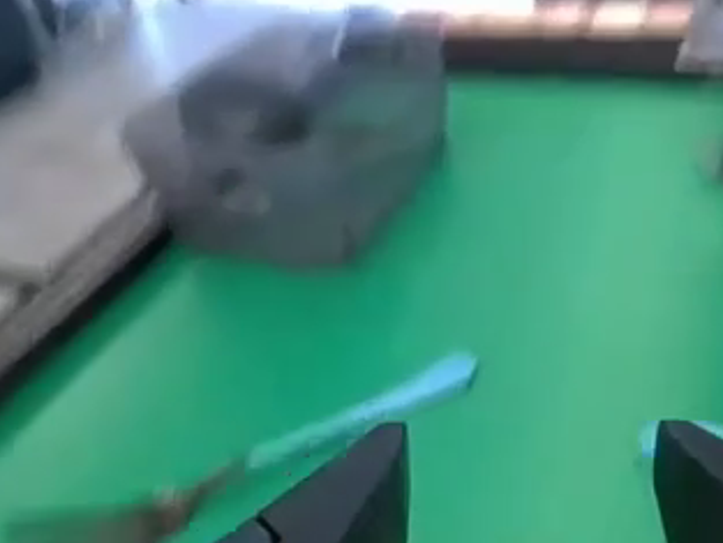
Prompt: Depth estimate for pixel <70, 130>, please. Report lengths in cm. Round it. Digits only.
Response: 299

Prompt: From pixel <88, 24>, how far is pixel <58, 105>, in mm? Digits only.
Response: 965

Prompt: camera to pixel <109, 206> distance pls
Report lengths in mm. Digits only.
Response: 2427

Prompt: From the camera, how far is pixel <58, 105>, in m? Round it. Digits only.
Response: 3.21

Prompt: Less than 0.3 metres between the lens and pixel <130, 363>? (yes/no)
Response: no

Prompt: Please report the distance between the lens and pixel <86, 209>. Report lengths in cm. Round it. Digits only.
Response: 244

